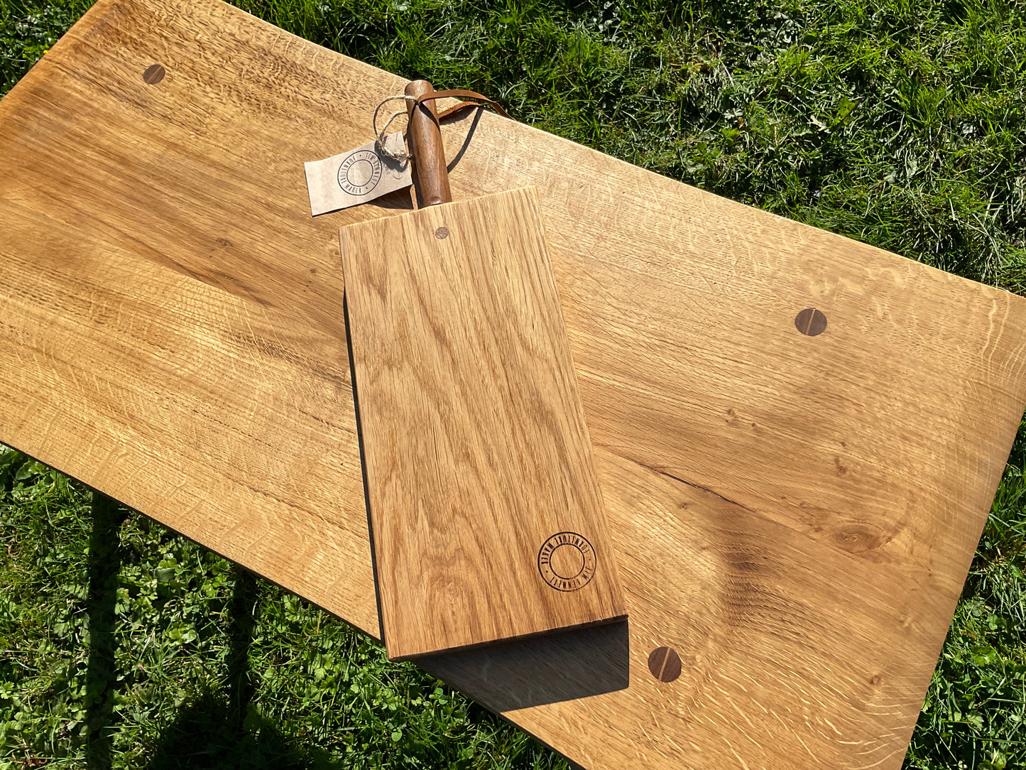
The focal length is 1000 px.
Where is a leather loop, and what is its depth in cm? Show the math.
Pixel: (461, 105)
Endpoints: (417, 99), (500, 105)
Size in the image = √((500 - 417)² + (105 - 99)²) = 83 px
True size ≈ 7.4 cm
Distance = focal length · true size / size in the image = 1000 · 7.4 / 83 = 89.2 cm
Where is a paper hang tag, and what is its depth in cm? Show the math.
Pixel: (356, 177)
Endpoints: (310, 193), (407, 160)
Size in the image = √((407 - 310)² + (193 - 160)²) = 102 px
True size ≈ 9.0 cm
Distance = focal length · true size / size in the image = 1000 · 9.0 / 102 = 88.2 cm
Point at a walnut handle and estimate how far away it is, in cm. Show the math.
Pixel: (427, 148)
Endpoints: (417, 80), (435, 205)
Size in the image = √((435 - 417)² + (205 - 80)²) = 126 px
True size ≈ 10.5 cm
Distance = focal length · true size / size in the image = 1000 · 10.5 / 126 = 83.3 cm
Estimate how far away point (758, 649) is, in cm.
73.9
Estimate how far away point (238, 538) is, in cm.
78.2
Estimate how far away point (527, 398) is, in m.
0.75
